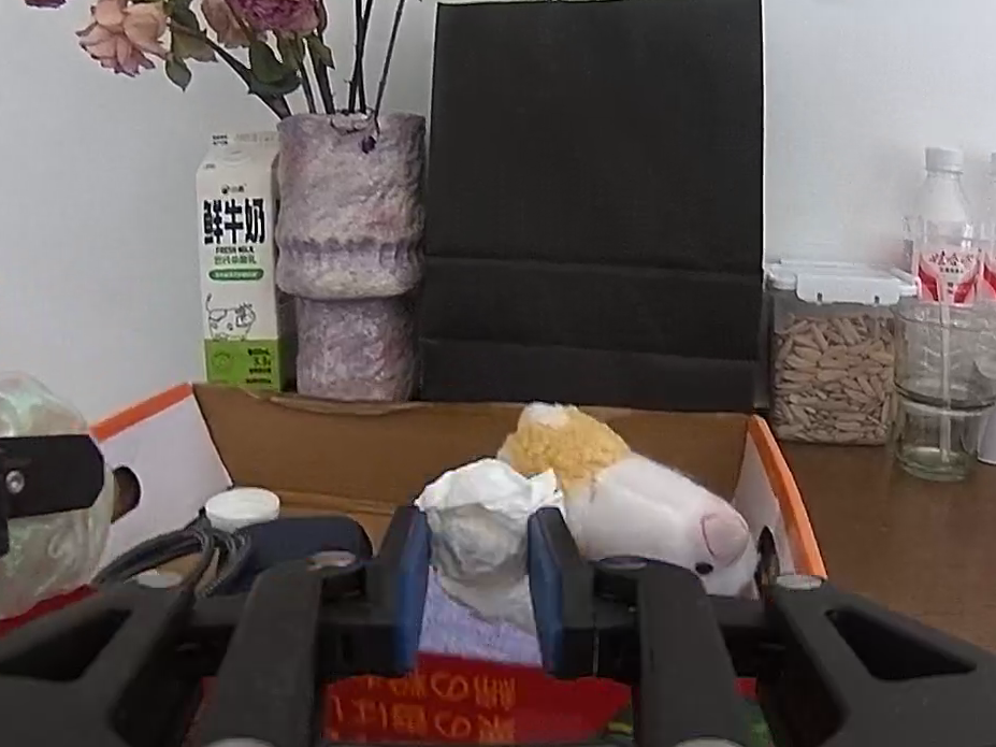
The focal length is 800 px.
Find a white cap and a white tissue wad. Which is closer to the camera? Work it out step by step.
White cap: pixel (228, 503), depth ≈ 42.0 cm
White tissue wad: pixel (478, 508), depth ≈ 14.0 cm
Compare the depths: 14.0 < 42.0
Closer to the camera: white tissue wad
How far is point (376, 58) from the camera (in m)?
0.669
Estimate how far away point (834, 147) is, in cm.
61.1
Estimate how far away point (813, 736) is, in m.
0.067
